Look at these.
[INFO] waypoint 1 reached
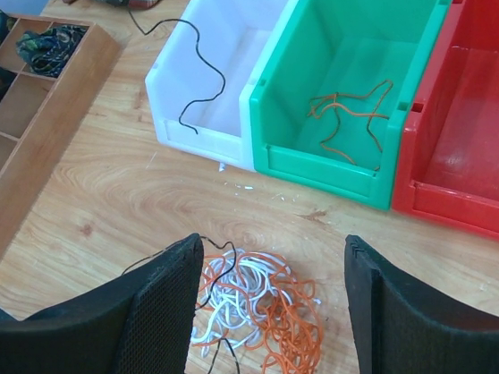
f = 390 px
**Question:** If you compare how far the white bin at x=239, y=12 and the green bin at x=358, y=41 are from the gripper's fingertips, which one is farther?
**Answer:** white bin

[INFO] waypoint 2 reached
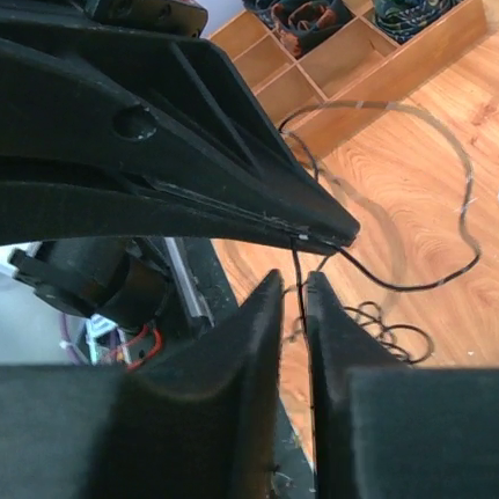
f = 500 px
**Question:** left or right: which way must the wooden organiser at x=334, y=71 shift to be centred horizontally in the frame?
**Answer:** left

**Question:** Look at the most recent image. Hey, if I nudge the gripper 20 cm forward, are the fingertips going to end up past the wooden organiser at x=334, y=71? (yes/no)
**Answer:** No

